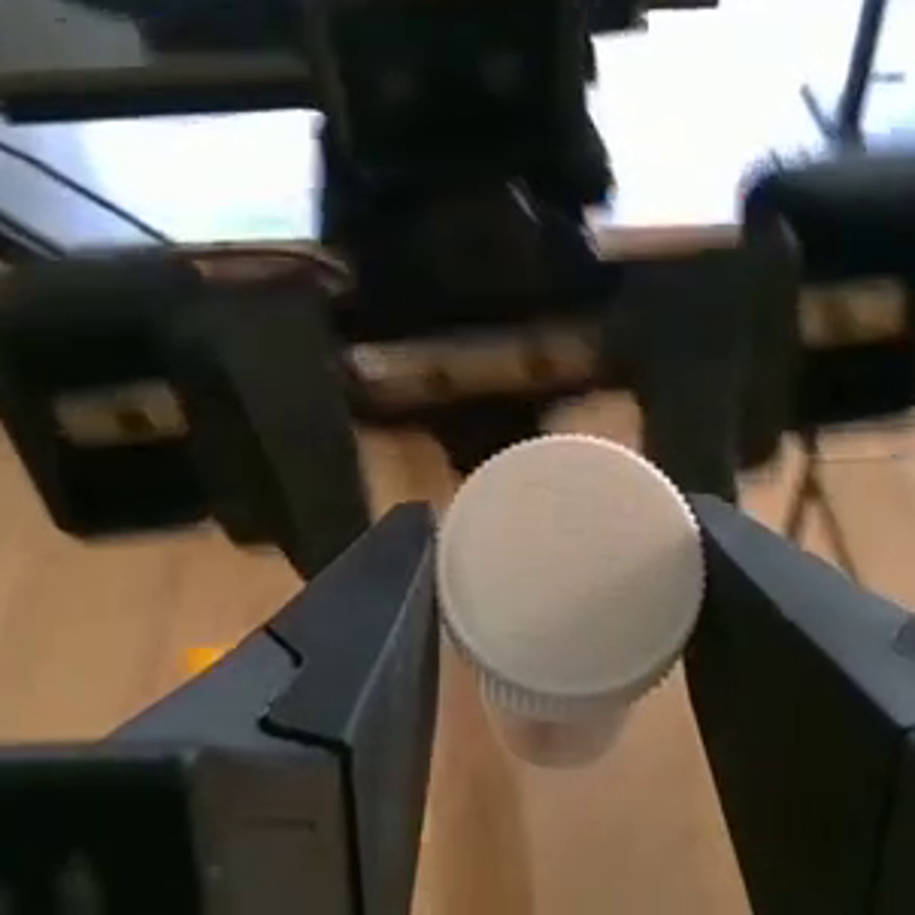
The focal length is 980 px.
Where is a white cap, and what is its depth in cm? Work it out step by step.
Location: (571, 546)
Edges: (569, 437), (569, 719)
Size in the image = 719 − 437 = 282 px
True size ≈ 2.6 cm
Depth = focal length × true size / size in the image = 980 × 2.6 / 282 = 9.0 cm
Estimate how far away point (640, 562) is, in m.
0.089
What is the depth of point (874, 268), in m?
0.186
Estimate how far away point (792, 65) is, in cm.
281.4
